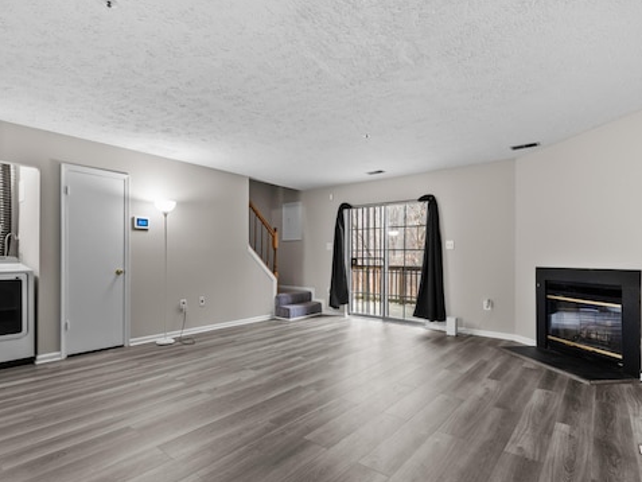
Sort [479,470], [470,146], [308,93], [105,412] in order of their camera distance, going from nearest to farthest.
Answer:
[479,470] < [105,412] < [308,93] < [470,146]

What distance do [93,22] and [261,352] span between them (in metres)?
3.51

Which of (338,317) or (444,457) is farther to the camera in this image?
(338,317)

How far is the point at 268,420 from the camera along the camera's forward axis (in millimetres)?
2462

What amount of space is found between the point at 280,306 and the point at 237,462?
4.73 m

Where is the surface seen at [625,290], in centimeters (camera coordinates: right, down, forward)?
(308, 51, 383)

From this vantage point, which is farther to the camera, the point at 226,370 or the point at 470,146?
the point at 470,146

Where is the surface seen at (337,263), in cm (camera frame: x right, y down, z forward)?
(29, 45, 701)

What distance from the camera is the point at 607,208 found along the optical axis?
13.3 feet

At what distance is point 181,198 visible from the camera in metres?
5.19

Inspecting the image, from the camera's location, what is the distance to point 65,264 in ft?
12.9

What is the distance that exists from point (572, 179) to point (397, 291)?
124 inches

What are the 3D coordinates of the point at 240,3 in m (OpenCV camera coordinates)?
(-0.46, -1.33, 2.02)

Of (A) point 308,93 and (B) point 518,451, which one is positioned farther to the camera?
(A) point 308,93

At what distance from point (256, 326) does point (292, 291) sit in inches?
68.0

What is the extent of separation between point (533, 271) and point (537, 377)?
5.78 feet

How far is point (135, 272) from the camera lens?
4.60 m

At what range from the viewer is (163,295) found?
16.1 ft

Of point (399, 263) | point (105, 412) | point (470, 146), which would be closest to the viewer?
point (105, 412)

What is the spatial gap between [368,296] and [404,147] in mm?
3228

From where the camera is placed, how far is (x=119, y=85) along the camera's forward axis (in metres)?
2.89

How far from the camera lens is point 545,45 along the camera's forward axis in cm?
252

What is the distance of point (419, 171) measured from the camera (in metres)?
6.04
